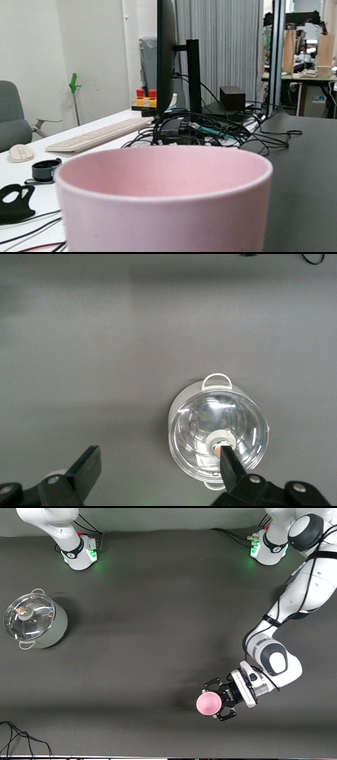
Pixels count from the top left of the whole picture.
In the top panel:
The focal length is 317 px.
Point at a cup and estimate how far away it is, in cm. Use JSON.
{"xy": [167, 240], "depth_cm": 7.5}
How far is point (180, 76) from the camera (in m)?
1.10
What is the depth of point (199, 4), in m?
2.52
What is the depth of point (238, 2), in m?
2.40
